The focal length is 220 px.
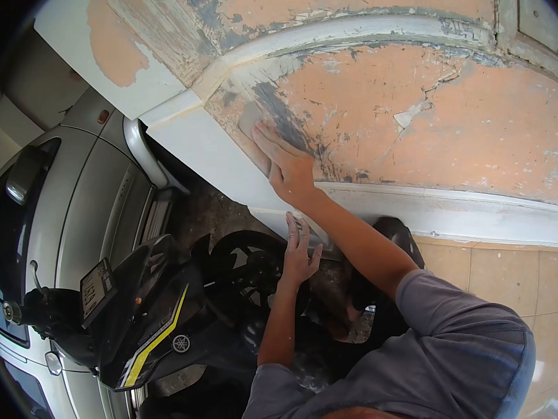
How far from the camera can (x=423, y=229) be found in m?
0.535

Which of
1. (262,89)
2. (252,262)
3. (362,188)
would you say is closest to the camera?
(262,89)

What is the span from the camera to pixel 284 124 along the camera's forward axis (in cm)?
32.6

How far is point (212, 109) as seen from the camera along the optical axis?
8.96 inches

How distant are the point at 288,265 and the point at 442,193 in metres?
0.387

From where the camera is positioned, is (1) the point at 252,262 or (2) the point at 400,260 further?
(1) the point at 252,262

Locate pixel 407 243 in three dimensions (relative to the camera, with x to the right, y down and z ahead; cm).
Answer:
(32.0, 8.3, 46.5)

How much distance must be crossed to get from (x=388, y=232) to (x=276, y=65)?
0.457 meters

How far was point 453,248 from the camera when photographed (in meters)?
0.563

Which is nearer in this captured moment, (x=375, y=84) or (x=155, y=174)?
(x=375, y=84)

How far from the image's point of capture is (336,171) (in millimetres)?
413

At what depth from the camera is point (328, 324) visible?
806mm

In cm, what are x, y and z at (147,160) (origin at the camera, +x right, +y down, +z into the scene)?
(-71.0, -26.8, 97.6)

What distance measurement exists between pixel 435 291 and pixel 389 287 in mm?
105

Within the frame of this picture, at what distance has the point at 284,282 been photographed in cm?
48.6

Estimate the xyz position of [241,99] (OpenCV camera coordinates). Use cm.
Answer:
(-5.4, -15.2, 26.7)

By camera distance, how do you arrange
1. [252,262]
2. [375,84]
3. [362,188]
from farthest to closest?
[252,262], [362,188], [375,84]

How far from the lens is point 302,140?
1.155 ft

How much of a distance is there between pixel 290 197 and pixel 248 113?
5.60 inches

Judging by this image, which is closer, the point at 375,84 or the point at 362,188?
the point at 375,84

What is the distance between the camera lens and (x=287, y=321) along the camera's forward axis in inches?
17.48

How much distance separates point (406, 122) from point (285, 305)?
0.437m

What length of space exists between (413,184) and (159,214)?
122.9cm
